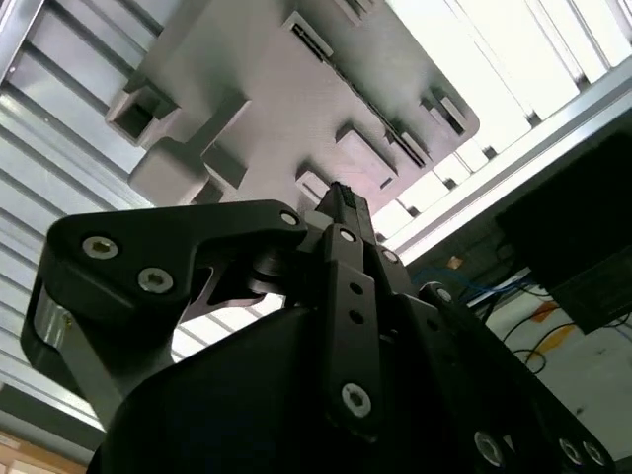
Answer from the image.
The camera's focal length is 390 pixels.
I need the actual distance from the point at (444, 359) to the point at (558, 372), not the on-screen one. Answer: 173.2 centimetres
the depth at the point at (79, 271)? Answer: 7.0 centimetres
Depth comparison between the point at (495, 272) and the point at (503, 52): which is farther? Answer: the point at (495, 272)
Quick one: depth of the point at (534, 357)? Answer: 143.4 centimetres
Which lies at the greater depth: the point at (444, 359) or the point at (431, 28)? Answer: the point at (431, 28)
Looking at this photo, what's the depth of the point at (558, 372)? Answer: 147.6 centimetres
